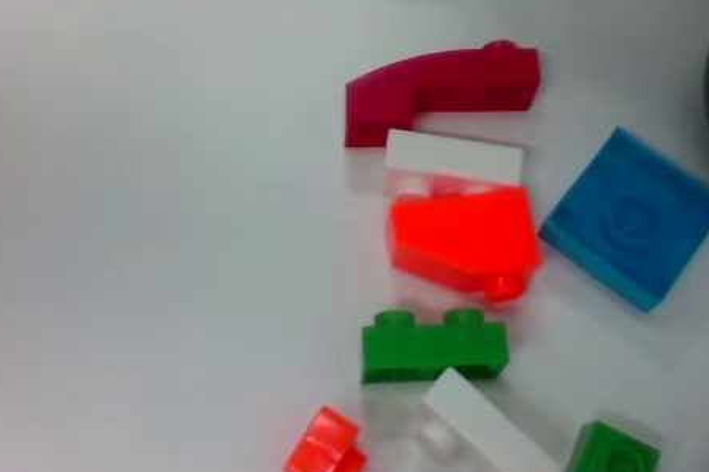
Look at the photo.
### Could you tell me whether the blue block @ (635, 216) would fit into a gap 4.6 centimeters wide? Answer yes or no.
Yes.

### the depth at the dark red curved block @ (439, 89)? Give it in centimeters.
22.8

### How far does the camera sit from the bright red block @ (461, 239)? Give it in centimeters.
21.3

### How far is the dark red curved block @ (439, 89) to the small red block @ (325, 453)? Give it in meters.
0.089

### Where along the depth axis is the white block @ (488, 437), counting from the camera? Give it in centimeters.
19.9

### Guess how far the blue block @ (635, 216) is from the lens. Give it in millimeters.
223

